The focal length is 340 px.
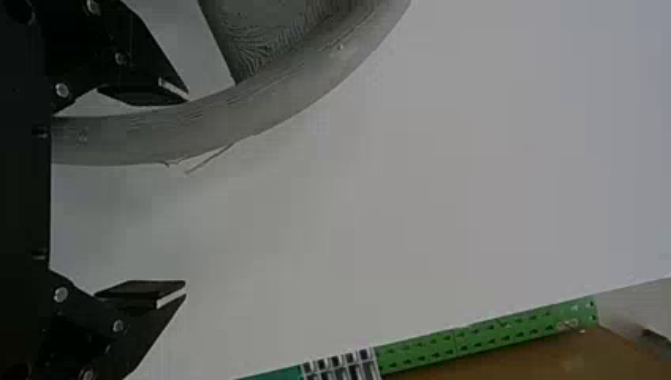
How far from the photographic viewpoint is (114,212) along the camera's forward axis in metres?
0.223

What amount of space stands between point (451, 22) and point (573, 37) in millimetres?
81

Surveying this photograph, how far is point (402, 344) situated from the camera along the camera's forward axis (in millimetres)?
1125

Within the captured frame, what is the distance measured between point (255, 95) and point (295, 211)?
121mm

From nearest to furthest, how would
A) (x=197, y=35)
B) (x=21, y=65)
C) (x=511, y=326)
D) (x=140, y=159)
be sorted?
(x=21, y=65), (x=140, y=159), (x=197, y=35), (x=511, y=326)

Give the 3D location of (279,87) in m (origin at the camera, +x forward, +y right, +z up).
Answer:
(0.113, -0.019, 0.035)

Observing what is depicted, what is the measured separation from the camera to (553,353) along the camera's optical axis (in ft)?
3.485

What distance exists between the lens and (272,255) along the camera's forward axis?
22.7 centimetres

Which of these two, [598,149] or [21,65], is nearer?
[21,65]

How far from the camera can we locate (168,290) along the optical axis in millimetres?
130

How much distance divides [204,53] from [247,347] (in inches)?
7.74

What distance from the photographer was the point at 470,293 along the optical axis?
23.0 cm

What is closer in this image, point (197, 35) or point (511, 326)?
point (197, 35)

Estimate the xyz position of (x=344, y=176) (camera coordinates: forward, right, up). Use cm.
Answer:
(22.4, 0.5, 1.1)

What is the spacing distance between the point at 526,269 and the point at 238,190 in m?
0.200

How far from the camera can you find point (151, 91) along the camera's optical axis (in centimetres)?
12.4

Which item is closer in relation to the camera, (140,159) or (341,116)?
(140,159)

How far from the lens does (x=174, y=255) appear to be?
0.740 ft

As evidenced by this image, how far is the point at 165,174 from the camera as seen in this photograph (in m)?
0.222

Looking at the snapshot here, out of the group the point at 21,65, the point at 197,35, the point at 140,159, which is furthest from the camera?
the point at 197,35

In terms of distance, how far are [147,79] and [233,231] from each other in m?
0.127

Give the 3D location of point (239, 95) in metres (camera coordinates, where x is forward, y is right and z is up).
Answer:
(0.112, -0.032, 0.032)

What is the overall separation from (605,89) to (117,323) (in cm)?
29.2
